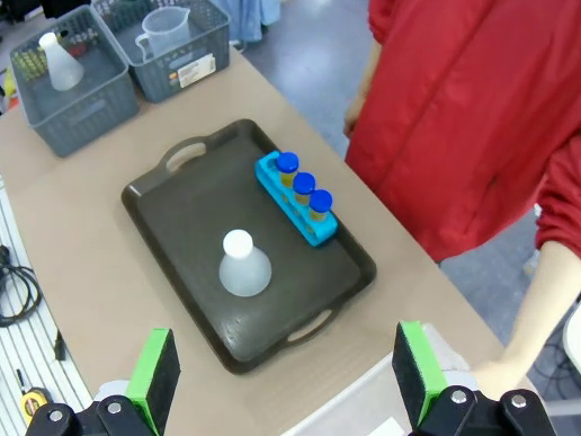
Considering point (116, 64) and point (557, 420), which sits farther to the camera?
point (557, 420)

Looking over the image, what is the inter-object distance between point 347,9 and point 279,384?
92.51 inches

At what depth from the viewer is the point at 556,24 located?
1.210 feet

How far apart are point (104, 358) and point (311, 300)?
35.5 centimetres

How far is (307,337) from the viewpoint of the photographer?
583mm

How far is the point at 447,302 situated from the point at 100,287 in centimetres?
59.0

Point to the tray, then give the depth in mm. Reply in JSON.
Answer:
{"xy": [190, 223], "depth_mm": 693}

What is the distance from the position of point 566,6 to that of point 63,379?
1026 millimetres

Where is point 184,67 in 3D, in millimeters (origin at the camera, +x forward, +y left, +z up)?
(768, 213, 304)

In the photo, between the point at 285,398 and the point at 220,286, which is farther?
the point at 220,286

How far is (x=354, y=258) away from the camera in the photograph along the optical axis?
669 millimetres

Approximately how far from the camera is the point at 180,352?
607 millimetres

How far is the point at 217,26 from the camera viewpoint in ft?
2.629

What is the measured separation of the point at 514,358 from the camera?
0.438 meters

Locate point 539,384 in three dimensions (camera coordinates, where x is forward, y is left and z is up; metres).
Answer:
(1.394, -1.048, -0.694)

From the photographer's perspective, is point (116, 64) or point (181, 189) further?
point (116, 64)

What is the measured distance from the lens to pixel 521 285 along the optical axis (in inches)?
62.45

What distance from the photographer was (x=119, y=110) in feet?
2.463
